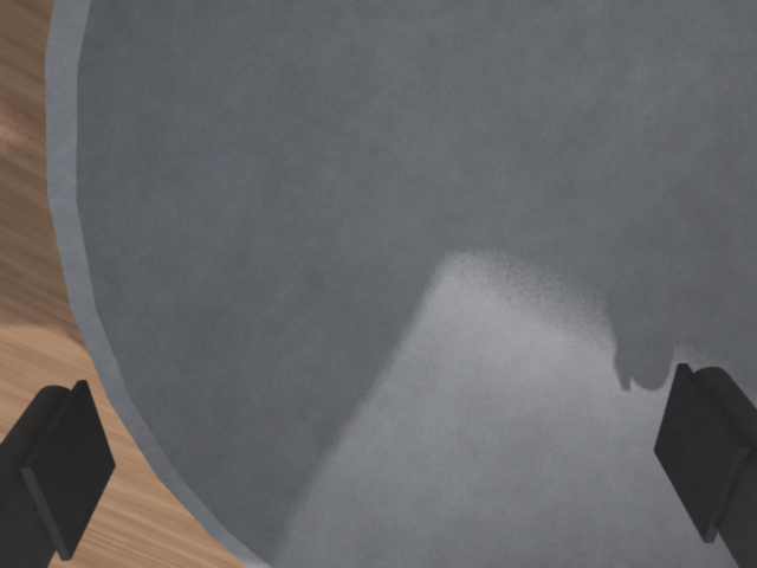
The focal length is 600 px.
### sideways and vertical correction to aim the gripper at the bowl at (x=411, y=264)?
right 0.2 in / up 0.9 in

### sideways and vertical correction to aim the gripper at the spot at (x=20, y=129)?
left 2.6 in / up 1.8 in

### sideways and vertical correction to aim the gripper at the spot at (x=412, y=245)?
right 0.2 in / up 1.1 in

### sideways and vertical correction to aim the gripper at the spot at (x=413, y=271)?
right 0.2 in / up 0.9 in

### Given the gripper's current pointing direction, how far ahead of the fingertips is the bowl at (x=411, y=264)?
approx. 0.6 in

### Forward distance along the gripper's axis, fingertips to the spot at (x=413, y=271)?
approx. 0.6 in

